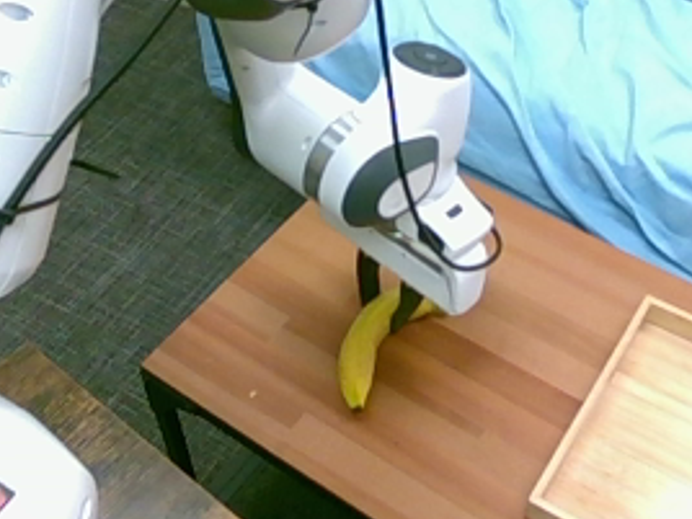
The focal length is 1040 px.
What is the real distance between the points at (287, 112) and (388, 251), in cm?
22.8
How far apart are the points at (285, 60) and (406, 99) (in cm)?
19.7
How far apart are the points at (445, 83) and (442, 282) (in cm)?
22.2
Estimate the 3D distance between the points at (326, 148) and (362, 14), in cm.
22.6
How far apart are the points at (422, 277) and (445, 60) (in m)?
0.238
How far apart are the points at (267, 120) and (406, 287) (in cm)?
27.7
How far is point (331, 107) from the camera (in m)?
0.906
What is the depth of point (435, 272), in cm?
103.2
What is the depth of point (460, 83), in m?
0.917
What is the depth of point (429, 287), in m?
1.048
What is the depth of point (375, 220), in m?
0.891
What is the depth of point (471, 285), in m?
1.019
